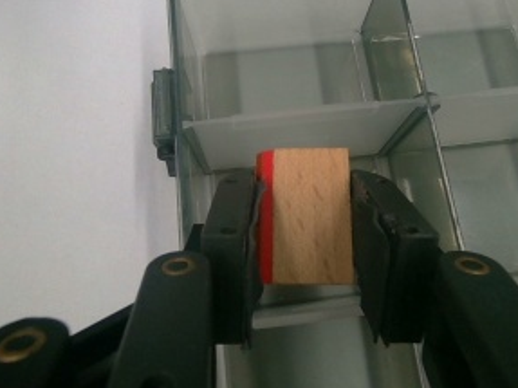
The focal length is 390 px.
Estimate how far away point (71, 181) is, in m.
0.14
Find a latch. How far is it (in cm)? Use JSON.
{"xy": [163, 123], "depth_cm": 10.8}
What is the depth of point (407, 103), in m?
0.10
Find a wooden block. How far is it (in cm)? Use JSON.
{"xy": [307, 219], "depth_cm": 8.7}
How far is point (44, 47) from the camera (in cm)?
15.0
